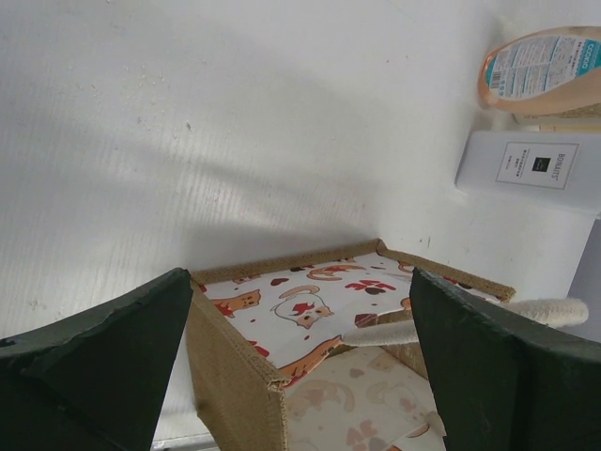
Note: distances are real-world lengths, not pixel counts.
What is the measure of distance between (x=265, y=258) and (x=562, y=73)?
1.142 feet

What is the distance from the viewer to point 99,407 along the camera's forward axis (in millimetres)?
86

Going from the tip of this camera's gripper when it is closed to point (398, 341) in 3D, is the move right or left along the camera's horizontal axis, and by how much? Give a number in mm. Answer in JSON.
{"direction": "right", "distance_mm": 45}

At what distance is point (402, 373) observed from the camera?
0.375m

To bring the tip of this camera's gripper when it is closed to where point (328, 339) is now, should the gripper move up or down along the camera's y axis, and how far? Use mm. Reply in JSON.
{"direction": "down", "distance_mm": 44}

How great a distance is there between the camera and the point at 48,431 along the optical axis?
7.2 centimetres

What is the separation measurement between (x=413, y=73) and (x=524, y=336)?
365mm

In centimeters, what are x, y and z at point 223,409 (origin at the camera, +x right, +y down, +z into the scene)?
(-5.9, 13.7, 27.8)

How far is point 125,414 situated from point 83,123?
0.209 m

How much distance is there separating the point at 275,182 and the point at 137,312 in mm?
232

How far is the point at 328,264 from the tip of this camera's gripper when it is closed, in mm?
215

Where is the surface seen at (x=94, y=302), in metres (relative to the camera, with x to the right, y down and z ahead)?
(-0.153, 0.054, 0.270)

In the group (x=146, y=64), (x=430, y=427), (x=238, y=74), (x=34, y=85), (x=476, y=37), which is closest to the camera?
(x=34, y=85)

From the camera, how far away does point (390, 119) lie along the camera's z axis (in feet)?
1.247

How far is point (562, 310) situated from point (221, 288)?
23.6 centimetres

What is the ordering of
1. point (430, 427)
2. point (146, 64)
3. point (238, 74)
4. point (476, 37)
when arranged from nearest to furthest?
point (146, 64) < point (238, 74) < point (430, 427) < point (476, 37)

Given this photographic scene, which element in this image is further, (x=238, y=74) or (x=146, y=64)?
(x=238, y=74)

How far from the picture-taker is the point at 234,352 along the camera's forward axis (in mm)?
222

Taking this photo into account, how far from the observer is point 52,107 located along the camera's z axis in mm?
229

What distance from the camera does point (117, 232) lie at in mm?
267

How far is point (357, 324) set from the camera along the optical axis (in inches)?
8.33

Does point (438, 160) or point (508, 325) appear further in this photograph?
point (438, 160)

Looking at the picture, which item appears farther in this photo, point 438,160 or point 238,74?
point 438,160

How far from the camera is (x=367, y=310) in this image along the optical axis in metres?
0.228

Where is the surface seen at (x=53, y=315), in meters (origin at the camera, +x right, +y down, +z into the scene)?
(-0.175, 0.061, 0.257)

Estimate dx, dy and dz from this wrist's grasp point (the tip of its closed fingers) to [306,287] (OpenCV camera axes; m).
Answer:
(0.004, 0.027, 0.133)

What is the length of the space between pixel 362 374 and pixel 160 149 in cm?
28.5
